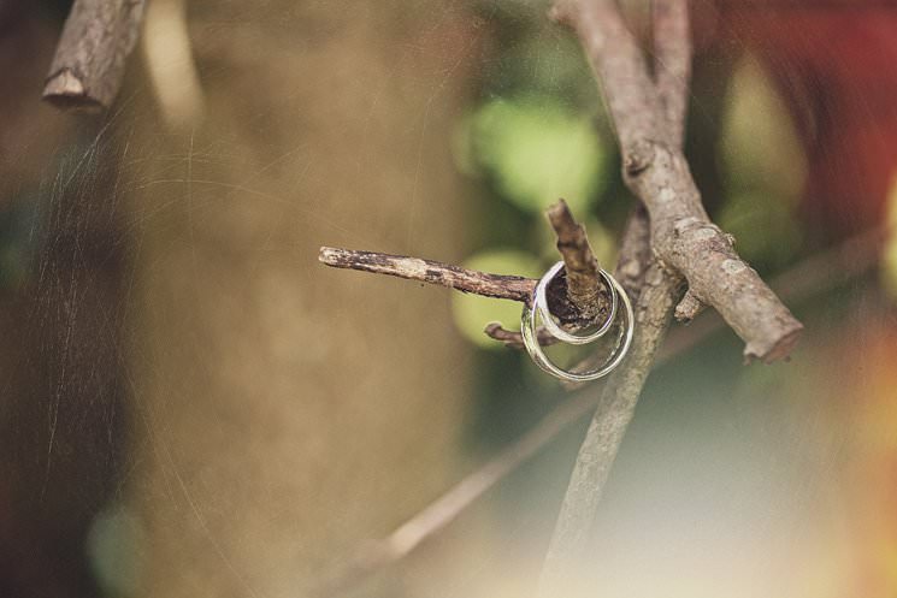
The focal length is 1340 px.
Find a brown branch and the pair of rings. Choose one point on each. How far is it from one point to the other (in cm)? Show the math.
Brown branch: pixel (501, 284), depth ≈ 24.9 cm
Pair of rings: pixel (571, 338), depth ≈ 24.9 cm
Difference in the image plane ≈ 1.6 cm
Depth difference = 24.9 - 24.9 = 0.0 cm
Straight-line distance = √(difference in the image plane² + depth difference²) = √(1.6² + 0.0²) = 1.6 cm
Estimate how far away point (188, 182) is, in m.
0.291
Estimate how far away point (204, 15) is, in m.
0.296
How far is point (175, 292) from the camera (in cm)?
29.0
